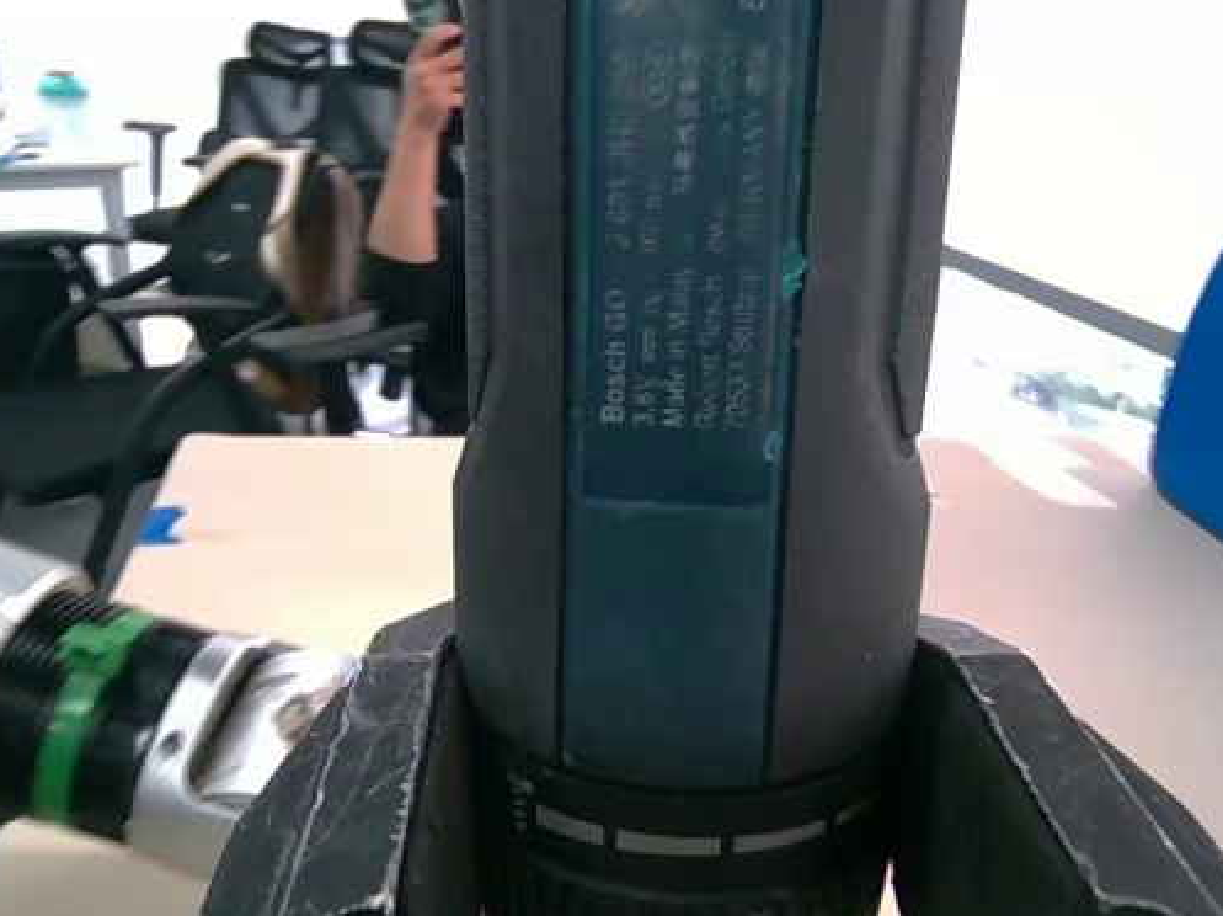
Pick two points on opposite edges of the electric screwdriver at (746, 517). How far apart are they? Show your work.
Actual size ≈ 3.5 cm
Edges: (455, 513), (925, 521)
Size in pixels = √((925 − 455)² + (521 − 513)²) = 470 px
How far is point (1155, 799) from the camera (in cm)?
6.3
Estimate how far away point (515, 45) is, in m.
0.06
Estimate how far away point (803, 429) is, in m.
0.06
